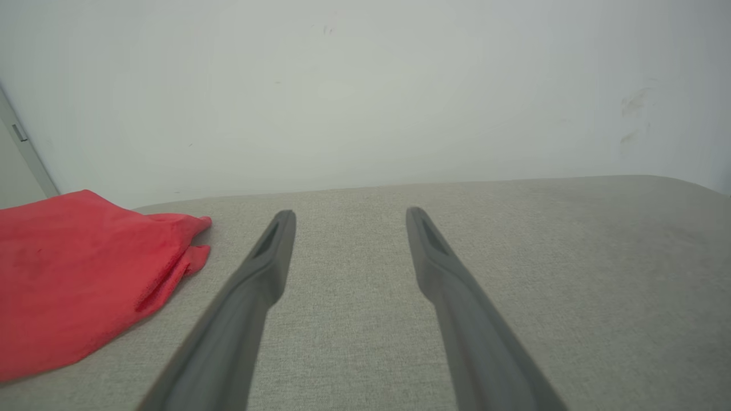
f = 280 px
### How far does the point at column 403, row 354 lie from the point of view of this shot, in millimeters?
212 millimeters

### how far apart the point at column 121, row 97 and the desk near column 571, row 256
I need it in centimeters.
79.8 centimeters

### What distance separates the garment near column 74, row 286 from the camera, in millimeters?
236 millimeters

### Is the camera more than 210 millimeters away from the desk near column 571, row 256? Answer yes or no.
yes

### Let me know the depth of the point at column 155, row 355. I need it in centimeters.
21.6 centimeters

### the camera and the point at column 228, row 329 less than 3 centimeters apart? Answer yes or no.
no

